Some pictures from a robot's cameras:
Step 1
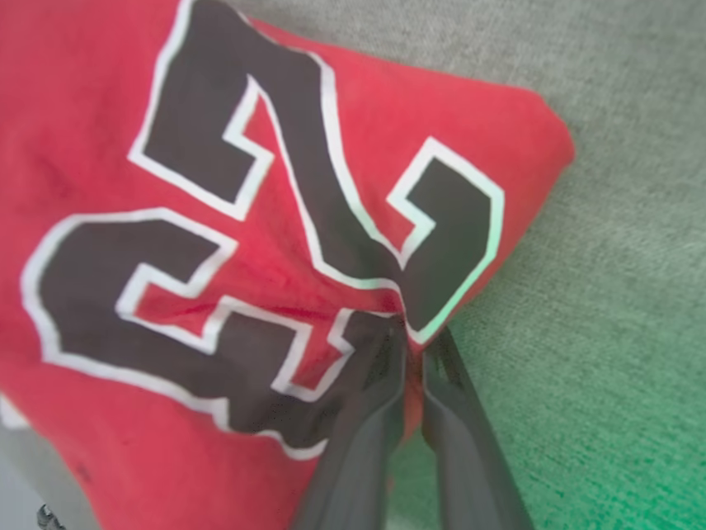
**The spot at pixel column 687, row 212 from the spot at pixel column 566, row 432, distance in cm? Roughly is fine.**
5

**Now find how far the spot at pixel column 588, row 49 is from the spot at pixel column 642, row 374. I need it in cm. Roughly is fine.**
7

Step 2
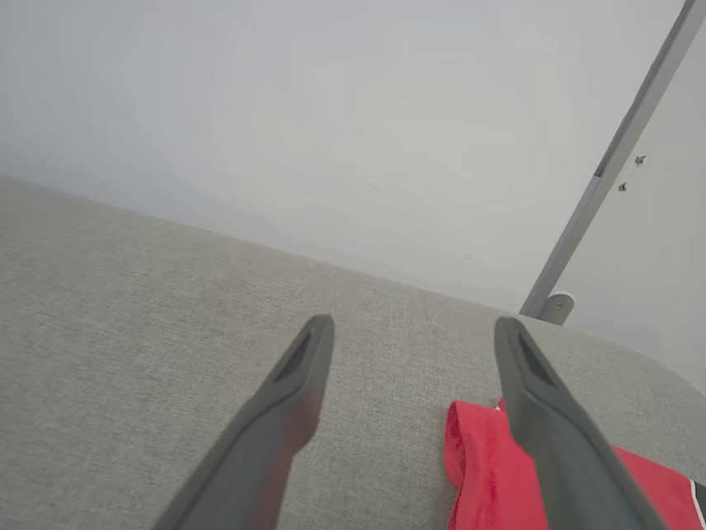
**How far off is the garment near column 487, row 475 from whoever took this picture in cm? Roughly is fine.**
20

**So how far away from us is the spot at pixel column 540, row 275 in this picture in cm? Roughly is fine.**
53

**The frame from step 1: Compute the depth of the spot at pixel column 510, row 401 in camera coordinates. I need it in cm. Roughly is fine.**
9

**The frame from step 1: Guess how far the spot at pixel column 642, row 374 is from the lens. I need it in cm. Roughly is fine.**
7

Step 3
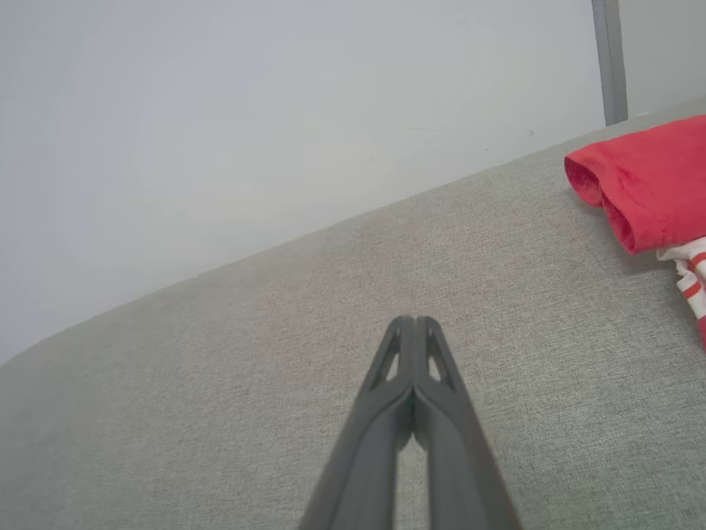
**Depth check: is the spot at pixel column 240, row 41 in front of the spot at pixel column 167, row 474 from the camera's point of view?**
no

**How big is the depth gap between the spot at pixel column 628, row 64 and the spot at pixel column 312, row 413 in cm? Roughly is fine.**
31

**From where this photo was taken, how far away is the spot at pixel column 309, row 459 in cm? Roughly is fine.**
22

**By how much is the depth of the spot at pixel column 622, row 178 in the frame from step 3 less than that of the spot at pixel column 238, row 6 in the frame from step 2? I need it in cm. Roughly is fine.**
20

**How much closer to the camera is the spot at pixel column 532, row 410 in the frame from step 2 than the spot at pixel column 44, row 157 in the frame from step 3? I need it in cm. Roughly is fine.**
56

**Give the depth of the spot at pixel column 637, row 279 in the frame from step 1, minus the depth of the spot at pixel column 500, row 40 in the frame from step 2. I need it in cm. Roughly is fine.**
-32

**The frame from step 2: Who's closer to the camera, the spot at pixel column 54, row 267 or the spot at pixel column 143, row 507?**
spot at pixel column 143, row 507

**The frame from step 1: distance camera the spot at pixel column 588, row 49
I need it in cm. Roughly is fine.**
8

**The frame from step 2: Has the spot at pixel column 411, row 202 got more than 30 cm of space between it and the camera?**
yes

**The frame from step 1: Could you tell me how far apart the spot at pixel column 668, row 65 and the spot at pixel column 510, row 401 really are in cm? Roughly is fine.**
8

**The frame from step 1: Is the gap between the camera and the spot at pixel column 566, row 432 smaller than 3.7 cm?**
no

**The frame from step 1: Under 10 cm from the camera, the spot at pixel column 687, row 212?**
yes

